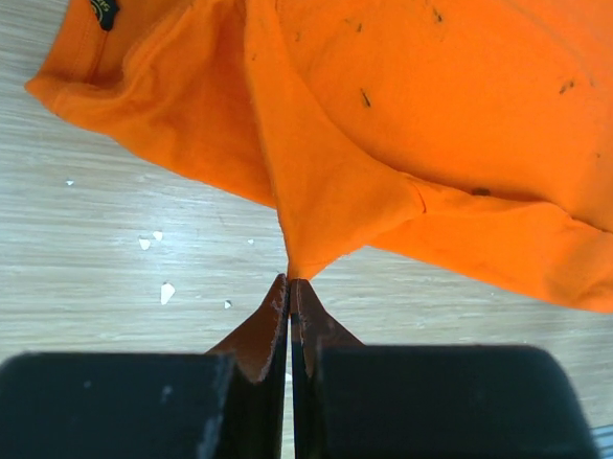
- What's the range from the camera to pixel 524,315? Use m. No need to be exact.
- 0.45 meters
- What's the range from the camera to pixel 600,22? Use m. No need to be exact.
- 0.35 meters
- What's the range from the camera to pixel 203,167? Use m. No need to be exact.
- 0.27 meters
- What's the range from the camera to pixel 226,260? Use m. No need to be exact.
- 0.30 meters
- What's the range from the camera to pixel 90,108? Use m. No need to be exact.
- 0.23 meters
